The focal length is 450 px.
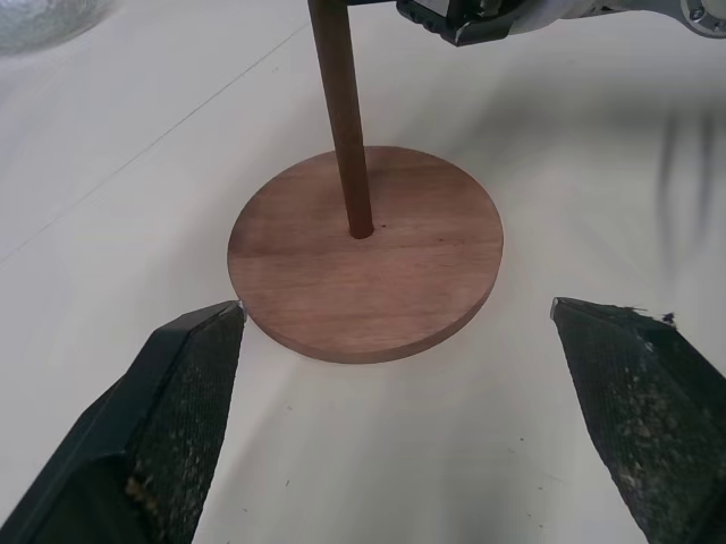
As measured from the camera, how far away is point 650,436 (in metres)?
0.069

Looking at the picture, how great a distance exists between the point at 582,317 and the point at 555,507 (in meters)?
0.102

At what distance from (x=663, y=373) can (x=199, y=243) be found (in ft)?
0.755

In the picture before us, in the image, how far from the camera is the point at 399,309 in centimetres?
19.8

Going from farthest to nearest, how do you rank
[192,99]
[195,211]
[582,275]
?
[192,99] > [195,211] > [582,275]

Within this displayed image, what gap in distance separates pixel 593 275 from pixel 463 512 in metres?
0.125

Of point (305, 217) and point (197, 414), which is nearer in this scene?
point (197, 414)

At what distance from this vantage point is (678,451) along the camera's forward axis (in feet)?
0.208

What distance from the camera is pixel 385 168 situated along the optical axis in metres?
0.257

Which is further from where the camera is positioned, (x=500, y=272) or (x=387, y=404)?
(x=500, y=272)

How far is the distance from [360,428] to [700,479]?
0.132 metres

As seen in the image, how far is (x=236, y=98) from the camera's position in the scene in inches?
13.50

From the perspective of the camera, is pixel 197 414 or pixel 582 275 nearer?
pixel 197 414

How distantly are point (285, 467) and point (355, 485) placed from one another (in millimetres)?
28

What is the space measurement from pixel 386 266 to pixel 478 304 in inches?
1.79

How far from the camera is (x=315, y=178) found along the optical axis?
256 millimetres

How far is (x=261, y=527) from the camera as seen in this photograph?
16.1 cm

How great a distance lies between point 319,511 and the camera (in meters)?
0.162

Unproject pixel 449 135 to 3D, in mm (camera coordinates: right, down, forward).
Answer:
(56, -88, 286)

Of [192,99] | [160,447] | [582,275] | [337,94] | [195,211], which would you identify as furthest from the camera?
[192,99]

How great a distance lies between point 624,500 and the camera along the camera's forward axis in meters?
0.077

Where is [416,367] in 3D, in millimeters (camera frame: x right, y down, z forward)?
(24, 40, 193)

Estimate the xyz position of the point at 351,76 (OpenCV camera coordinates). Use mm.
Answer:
(-4, -70, 159)
